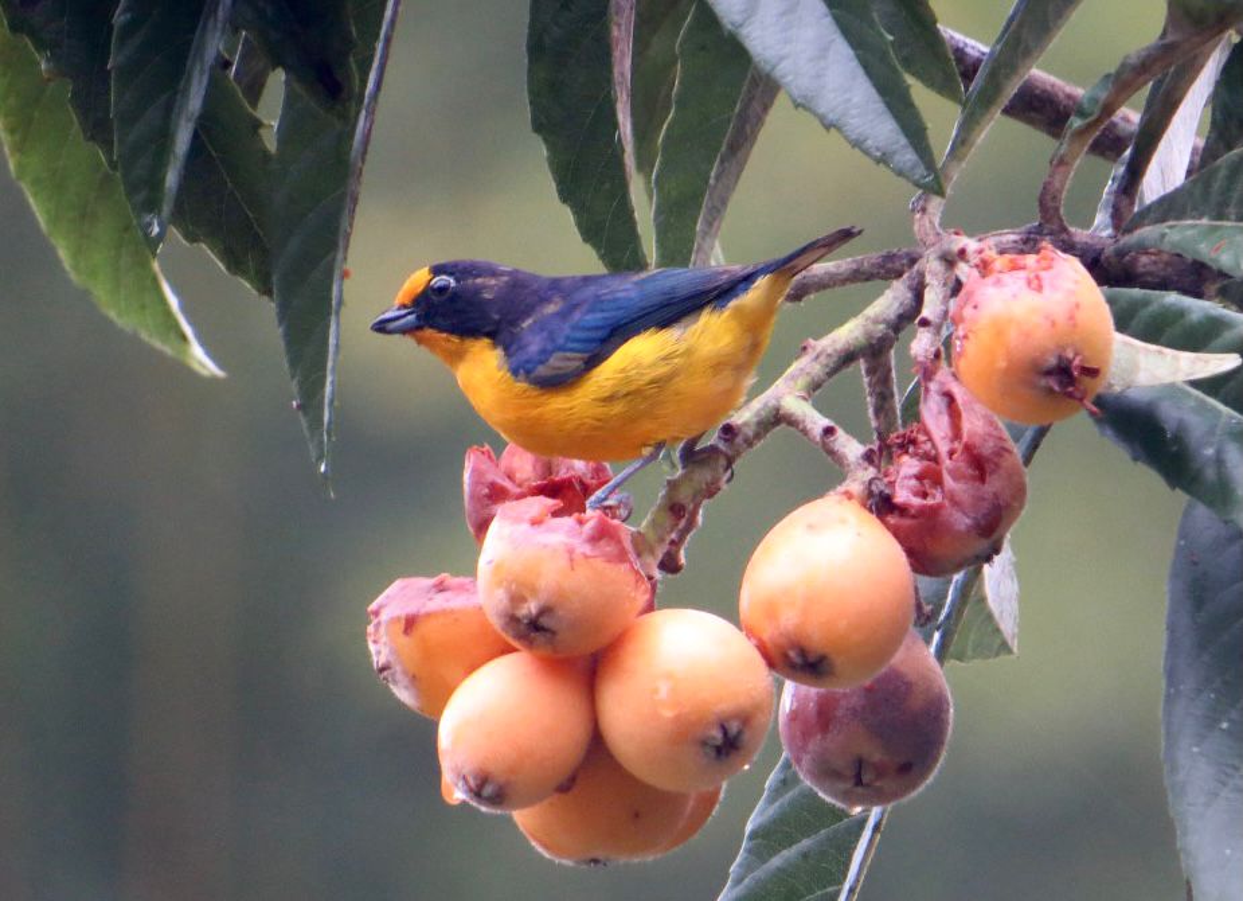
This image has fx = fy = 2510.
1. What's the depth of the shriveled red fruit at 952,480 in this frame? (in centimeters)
Approx. 53.2 centimeters.
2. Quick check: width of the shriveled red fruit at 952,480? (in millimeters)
Approx. 30 millimeters.
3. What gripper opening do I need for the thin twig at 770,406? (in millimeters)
Approx. 7 millimeters.
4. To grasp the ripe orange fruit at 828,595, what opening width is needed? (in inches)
Approx. 1.4 inches.
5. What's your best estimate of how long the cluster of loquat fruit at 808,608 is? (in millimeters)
Approx. 167 millimeters.
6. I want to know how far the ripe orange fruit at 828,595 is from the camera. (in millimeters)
Approx. 516 millimeters.
